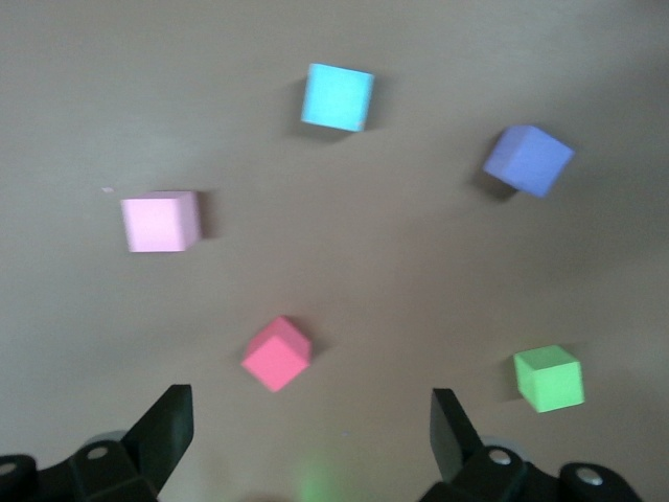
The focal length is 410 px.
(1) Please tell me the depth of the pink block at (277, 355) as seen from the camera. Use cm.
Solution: 51 centimeters
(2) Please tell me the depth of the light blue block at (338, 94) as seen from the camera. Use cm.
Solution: 42 centimeters
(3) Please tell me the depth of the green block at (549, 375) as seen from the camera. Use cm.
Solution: 53 centimeters
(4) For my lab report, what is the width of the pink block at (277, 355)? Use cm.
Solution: 8 centimeters
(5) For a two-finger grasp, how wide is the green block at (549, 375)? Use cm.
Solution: 8 centimeters
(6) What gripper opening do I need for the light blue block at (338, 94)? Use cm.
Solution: 7 centimeters
